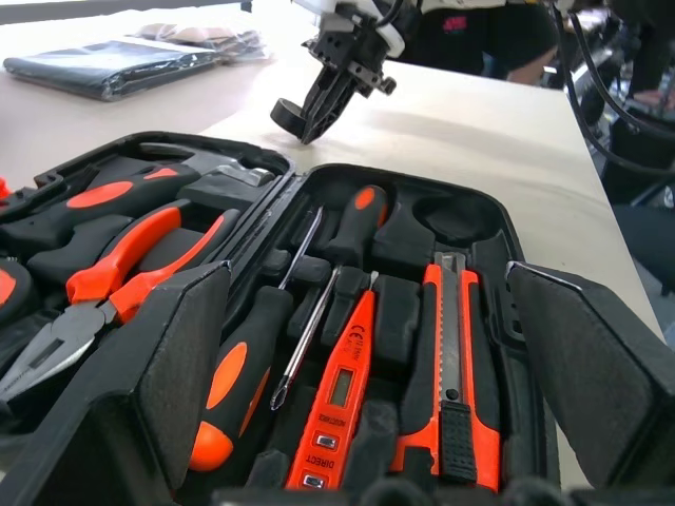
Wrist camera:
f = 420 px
### Checking: how far is the surface at (332, 72) from my camera right now?
350 mm

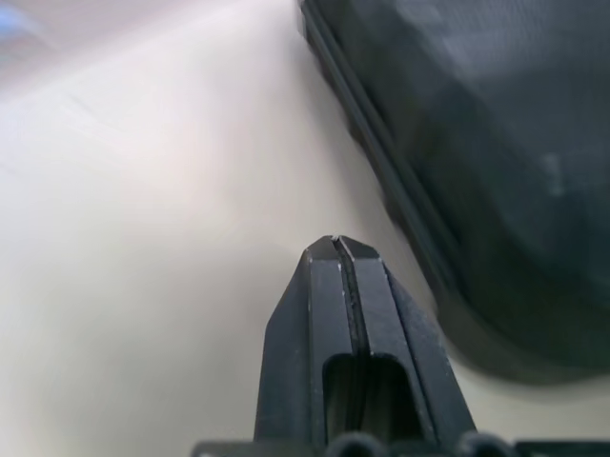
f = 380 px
### Checking: how far is the surface at (289, 366) from my camera right now?
57 mm

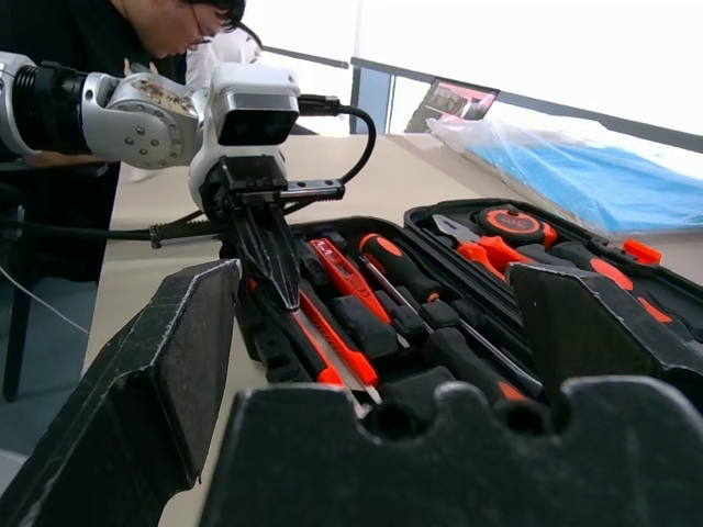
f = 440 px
### Checking: how far is the surface at (208, 412) from my camera right now?
75 mm

